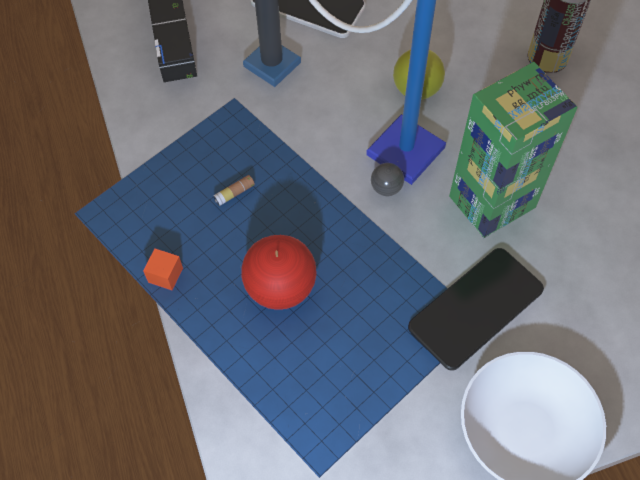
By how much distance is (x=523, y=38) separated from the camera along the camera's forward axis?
1.137 m

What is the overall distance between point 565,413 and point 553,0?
0.479 metres

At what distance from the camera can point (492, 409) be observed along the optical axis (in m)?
0.891

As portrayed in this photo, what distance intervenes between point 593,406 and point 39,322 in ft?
4.674

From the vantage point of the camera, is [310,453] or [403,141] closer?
[310,453]

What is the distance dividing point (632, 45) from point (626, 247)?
309 millimetres

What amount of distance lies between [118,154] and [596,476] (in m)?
1.246

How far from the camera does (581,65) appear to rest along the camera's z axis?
43.86 inches

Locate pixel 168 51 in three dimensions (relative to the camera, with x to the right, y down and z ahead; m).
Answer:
(-0.193, -0.240, 1.084)

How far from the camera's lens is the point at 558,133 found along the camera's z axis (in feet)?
2.842

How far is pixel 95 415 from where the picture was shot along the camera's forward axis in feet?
6.056

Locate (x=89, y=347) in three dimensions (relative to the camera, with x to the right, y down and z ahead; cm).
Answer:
(-52.0, 24.3, 192.1)

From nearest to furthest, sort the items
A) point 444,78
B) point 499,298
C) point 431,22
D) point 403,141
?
1. point 431,22
2. point 499,298
3. point 403,141
4. point 444,78

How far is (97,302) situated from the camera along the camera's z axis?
1.974 metres

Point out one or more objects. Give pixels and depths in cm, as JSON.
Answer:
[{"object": "phone", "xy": [475, 308], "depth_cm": 94.1}, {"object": "cube", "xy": [163, 269], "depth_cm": 94.4}]

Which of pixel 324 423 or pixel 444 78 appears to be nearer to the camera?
pixel 324 423

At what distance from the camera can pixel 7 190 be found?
83.56 inches

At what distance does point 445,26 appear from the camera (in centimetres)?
114.9
